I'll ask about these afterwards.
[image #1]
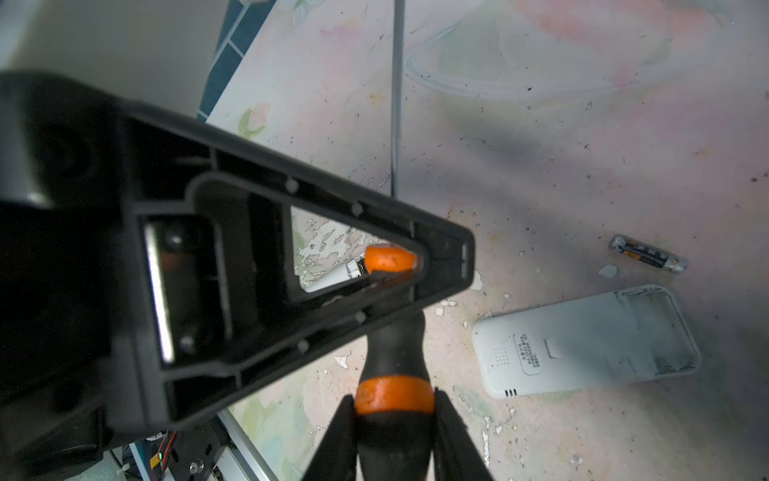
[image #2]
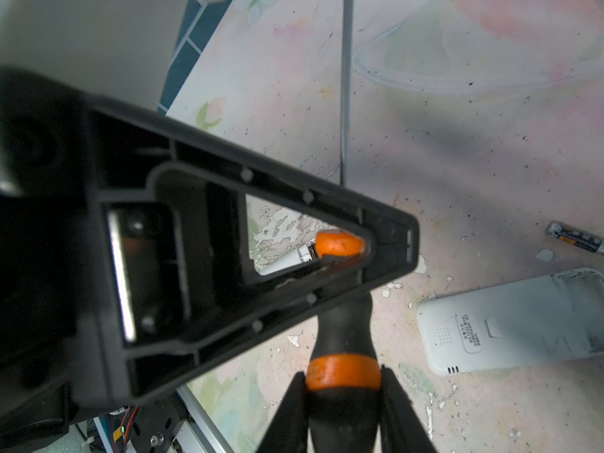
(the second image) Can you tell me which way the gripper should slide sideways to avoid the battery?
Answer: Left.
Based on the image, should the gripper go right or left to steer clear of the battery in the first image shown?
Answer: Left.
